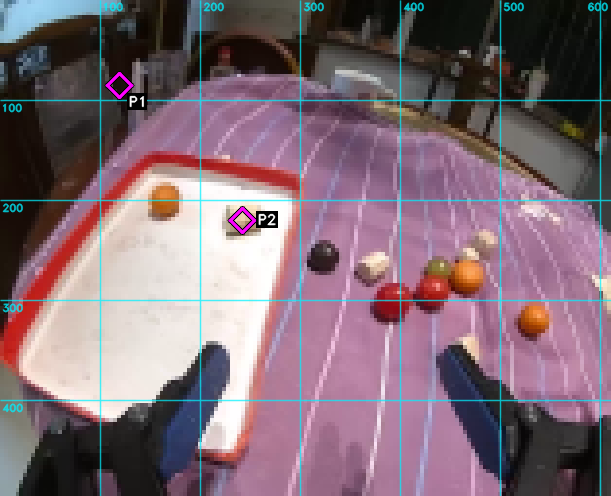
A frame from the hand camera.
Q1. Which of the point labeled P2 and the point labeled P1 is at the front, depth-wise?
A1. That would be the point labeled P2.

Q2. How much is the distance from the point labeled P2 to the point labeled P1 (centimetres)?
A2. About 78.4 cm, straight-line.

